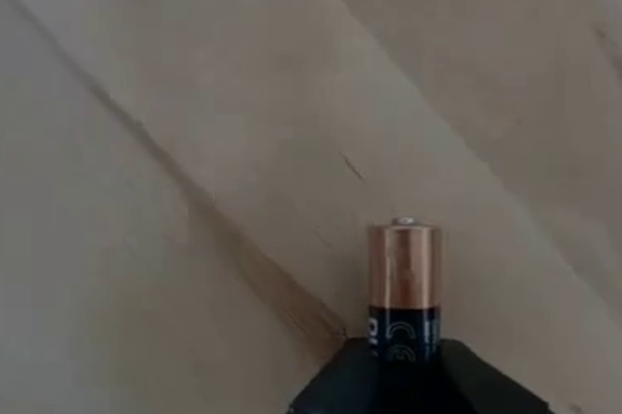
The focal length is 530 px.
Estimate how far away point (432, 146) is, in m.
0.11
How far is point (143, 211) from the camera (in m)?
0.11
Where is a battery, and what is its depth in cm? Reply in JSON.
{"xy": [405, 239], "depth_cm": 9.5}
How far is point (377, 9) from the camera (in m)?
0.10
